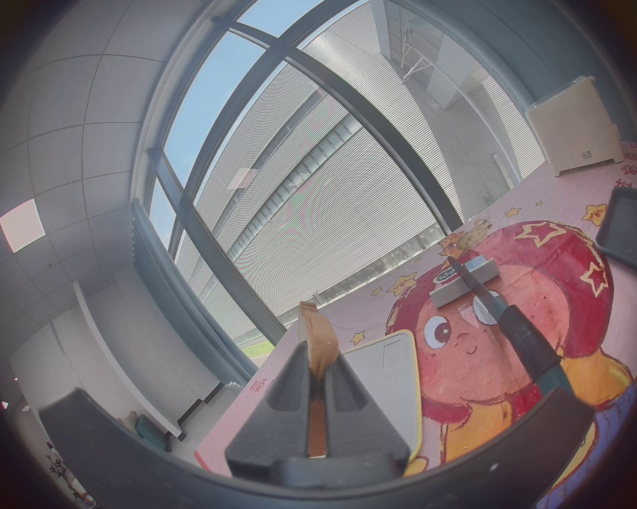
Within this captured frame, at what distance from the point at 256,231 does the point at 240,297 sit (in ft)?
1.67

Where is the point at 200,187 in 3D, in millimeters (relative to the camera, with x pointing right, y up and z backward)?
(-836, 476, -1033)

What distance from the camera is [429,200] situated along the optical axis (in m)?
0.55

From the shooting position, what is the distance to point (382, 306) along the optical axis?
0.987ft

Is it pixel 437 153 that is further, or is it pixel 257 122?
pixel 257 122

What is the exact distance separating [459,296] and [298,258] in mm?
850

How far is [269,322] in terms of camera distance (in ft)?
4.01

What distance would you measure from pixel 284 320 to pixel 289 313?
0.10 metres

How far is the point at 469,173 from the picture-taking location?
52.1cm

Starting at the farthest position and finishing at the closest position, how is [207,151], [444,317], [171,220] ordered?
[171,220], [207,151], [444,317]

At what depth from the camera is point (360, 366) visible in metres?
0.20

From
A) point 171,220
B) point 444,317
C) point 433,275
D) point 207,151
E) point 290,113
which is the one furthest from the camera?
point 171,220

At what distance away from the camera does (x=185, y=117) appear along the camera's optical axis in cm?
92.9

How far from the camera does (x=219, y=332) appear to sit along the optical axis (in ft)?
4.09

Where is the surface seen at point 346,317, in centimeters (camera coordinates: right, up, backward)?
(6.0, -13.4, -35.5)

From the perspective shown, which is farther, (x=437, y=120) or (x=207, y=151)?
(x=207, y=151)

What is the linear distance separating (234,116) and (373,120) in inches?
30.36

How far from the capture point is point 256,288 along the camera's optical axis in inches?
47.77

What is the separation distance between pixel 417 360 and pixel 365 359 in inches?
2.98

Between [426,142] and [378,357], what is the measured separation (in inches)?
30.12

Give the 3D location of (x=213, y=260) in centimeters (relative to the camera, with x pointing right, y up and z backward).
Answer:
(-77.7, -4.4, -116.8)

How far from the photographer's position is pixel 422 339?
17.5 centimetres

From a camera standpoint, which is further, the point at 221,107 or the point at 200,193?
the point at 200,193
